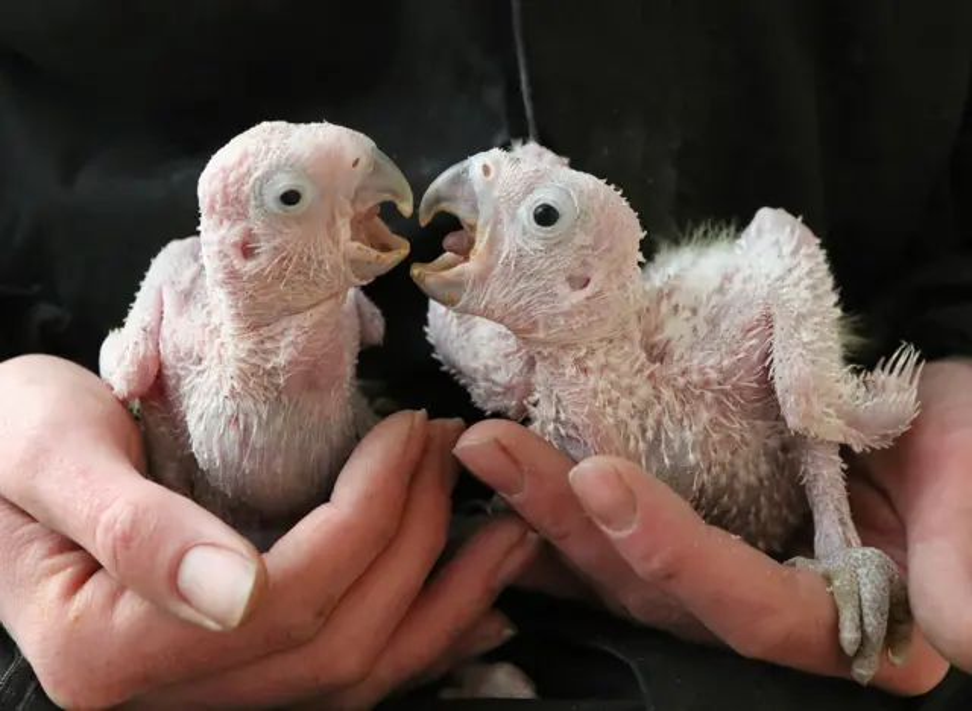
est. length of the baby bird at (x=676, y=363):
12 cm
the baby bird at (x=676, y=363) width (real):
6 cm
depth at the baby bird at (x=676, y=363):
31 cm
